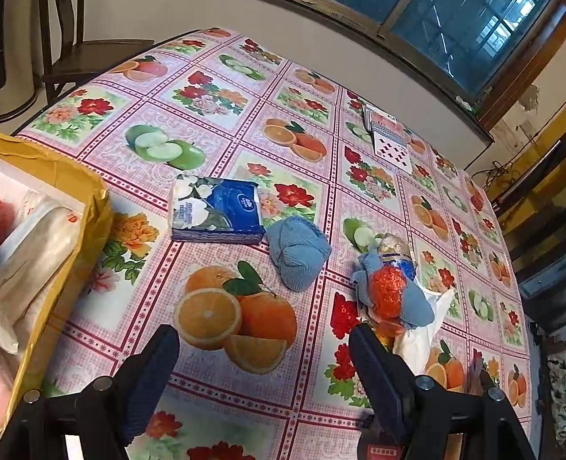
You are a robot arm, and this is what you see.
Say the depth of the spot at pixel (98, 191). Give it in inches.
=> approximately 5.5in
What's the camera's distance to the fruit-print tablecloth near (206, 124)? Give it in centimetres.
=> approximately 28.9cm
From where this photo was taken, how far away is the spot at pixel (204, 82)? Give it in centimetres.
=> approximately 33.0cm
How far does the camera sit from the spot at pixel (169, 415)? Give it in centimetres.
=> approximately 12.9cm
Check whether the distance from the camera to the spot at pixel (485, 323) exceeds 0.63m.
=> no
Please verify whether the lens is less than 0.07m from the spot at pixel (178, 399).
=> no
